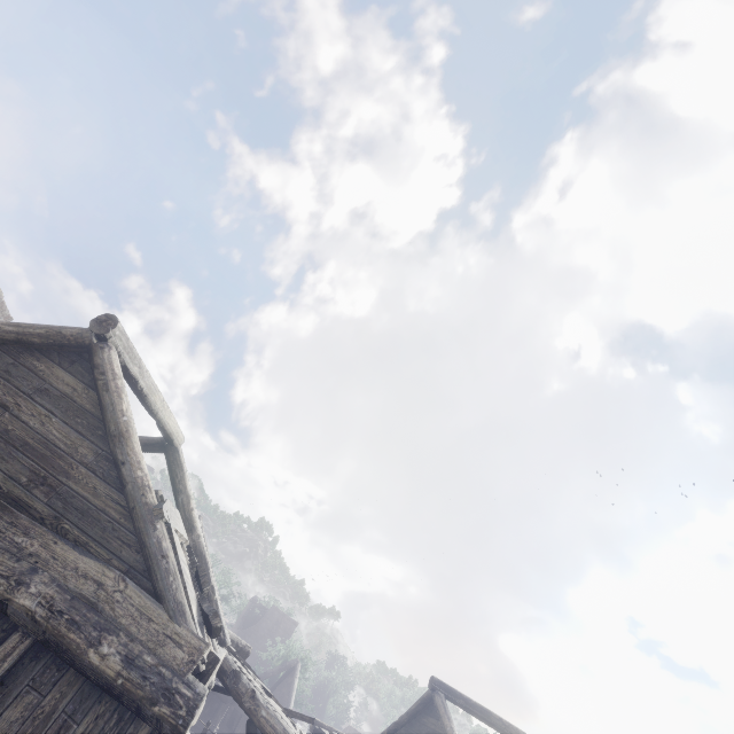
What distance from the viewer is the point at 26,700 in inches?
153

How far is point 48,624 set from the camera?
418cm

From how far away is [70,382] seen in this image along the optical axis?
19.4 feet

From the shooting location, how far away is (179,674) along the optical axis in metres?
4.38

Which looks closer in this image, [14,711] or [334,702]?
[14,711]

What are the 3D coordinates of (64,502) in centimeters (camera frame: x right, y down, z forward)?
(-418, 188, 508)

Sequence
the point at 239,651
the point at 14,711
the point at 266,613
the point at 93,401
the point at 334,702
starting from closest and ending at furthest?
the point at 14,711, the point at 93,401, the point at 239,651, the point at 266,613, the point at 334,702

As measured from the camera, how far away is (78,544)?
4887 millimetres

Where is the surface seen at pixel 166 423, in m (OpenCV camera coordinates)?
(-4.98, 1.41, 9.14)

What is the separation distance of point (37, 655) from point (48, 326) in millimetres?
4684

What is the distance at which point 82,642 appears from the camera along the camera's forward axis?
13.7ft

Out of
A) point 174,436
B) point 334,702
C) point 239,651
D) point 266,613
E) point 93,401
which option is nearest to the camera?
point 93,401

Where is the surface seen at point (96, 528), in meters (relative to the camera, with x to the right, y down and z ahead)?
(-3.70, 2.21, 5.02)

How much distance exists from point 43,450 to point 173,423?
4097 mm

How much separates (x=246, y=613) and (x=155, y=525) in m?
54.5

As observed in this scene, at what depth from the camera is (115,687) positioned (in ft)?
13.4

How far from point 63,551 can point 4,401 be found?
256cm

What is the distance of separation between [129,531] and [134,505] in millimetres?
344

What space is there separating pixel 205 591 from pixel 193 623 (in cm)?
254

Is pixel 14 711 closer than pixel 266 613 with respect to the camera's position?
Yes

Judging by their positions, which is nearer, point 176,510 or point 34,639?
point 34,639

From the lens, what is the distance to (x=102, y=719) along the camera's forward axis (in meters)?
3.97

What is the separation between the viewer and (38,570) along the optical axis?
4496 millimetres
